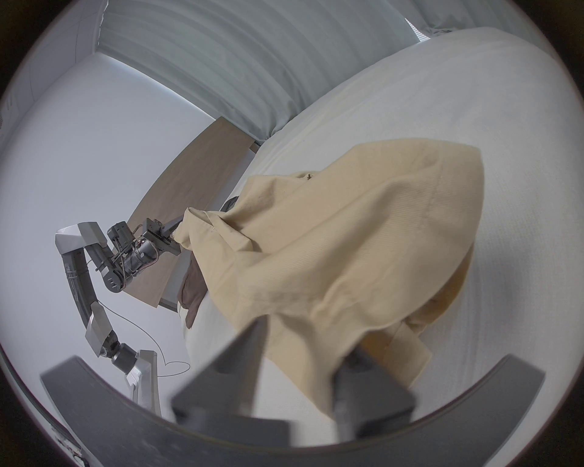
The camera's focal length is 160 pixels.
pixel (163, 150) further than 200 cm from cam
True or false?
False
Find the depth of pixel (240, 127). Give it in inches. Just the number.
46.9
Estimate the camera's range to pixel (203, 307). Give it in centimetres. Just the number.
40.2
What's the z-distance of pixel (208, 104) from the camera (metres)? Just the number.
1.005
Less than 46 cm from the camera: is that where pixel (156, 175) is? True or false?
False
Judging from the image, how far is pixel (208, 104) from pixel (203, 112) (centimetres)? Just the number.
12.6
